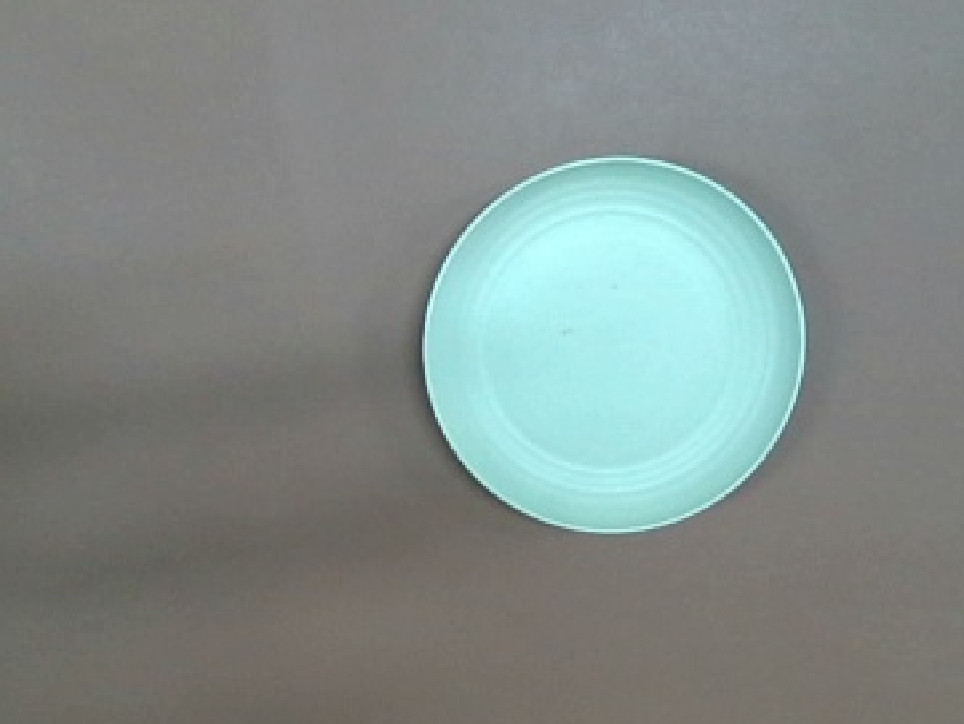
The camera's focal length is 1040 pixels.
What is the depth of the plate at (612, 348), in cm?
61.5
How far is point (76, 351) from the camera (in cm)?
64.6
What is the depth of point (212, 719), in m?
0.697
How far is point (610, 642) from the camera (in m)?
0.673
